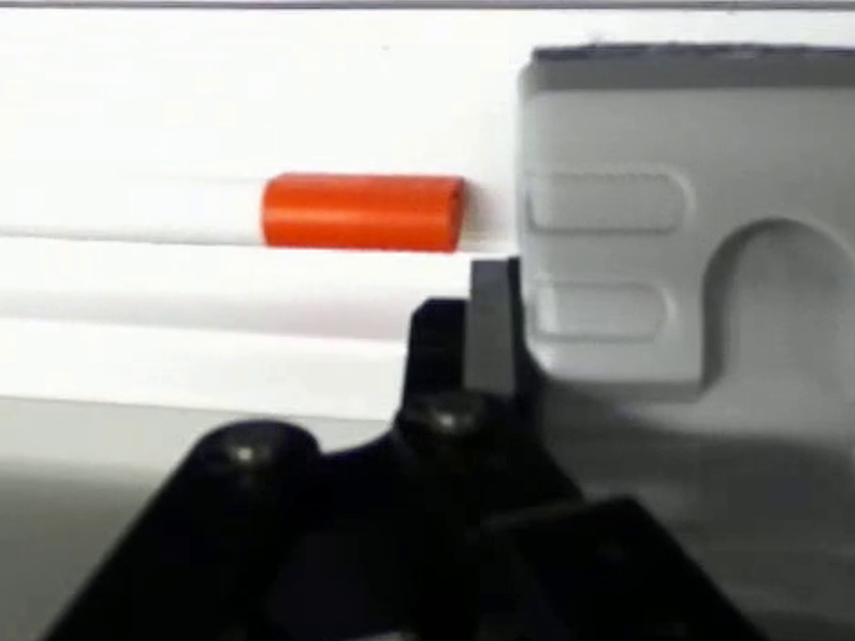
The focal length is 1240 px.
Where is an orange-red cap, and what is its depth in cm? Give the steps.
Position in the image: (361, 210)
Edge pixels: (259, 209), (466, 215)
Apparent span = √((466 − 259)² + (215 − 209)²) = 207 px
Real span ≈ 4.5 cm
Depth = focal length × real span / apparent span = 1240 × 4.5 / 207 = 27.0 cm
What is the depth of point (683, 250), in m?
0.150
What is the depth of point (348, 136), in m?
0.275
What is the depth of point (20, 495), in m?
0.667
